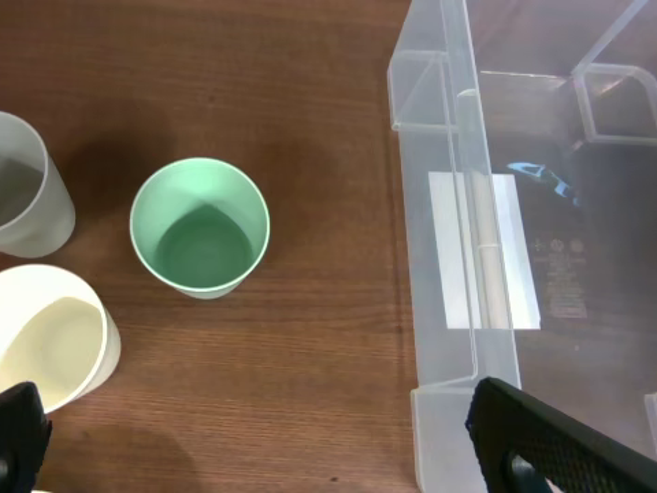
fingertip-to-container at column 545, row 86 lateral offset:
right 25.0 cm
the mint cup L/R of the jaws:
left
EE-frame vertical error the container:
up 2.9 cm
